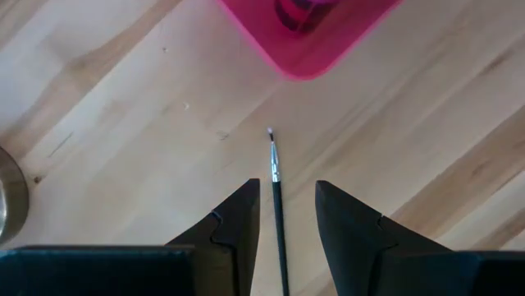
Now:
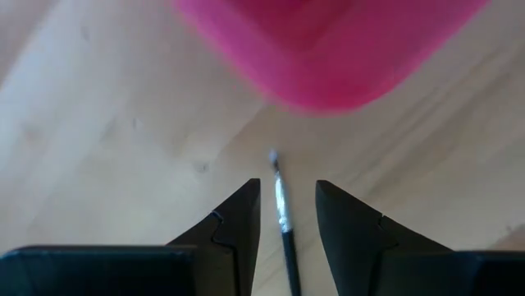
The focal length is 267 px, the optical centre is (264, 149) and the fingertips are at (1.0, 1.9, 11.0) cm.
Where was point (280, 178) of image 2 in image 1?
[274, 146]
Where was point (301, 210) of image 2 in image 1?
[288, 170]
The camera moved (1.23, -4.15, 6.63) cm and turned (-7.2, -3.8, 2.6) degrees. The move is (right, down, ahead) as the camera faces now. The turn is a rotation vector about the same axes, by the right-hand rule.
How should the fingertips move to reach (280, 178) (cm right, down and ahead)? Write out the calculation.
Same point in image 1: (274, 146)
Lens distortion: small
Without the rotation = (274, 146) rotated by (7.2, 3.8, -2.6) degrees = (291, 111)
Shift in y = 111 − 178 = -67 px
Pixels from centre = 111 − 149 = -38 px
Depth = (focal length × move down − pixels from centre × move ahead) ÷ shift = (267 × (-4.15) − (-38) × 6.63) ÷ (-67) = (-1108.05 − (-251.94)) ÷ (-67) = -856.11 ÷ (-67) = 12.8 cm
Right of the camera = (x − centre x) × depth ÷ focal length = (280 − 264) × 12.8 ÷ 267 = 0.8 cm
Down from the camera = (y − centre y) × depth ÷ focal length = (178 − 149) × 12.8 ÷ 267 = 1.4 cm
Offset = (right, down, depth) − fingertips = (0.8, 1.4, 12.8) − (1.0, 1.9, 11.0) = (-0.2, -0.5, 1.8) cm
Between the fingers? no
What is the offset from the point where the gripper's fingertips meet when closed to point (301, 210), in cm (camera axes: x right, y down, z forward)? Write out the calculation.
Same point in image 1: (288, 170)
Lens distortion: small
Without the rotation = (288, 170) rotated by (7.2, 3.8, -2.6) degrees = (306, 135)
Shift in y = 135 − 210 = -75 px
Pixels from centre = 135 − 149 = -14 px
Depth = (focal length × move down − pixels from centre × move ahead) ÷ shift = (267 × (-4.15) − (-14) × 6.63) ÷ (-75) = (-1108.05 − (-92.82)) ÷ (-75) = -1015.23 ÷ (-75) = 13.5 cm
Right of the camera = (x − centre x) × depth ÷ focal length = (301 − 264) × 13.5 ÷ 267 = 1.9 cm
Down from the camera = (y − centre y) × depth ÷ focal length = (210 − 149) × 13.5 ÷ 267 = 3.1 cm
Offset = (right, down, depth) − fingertips = (1.9, 3.1, 13.5) − (1.0, 1.9, 11.0) = (0.9, 1.2, 2.5) cm
Between the fingers? no
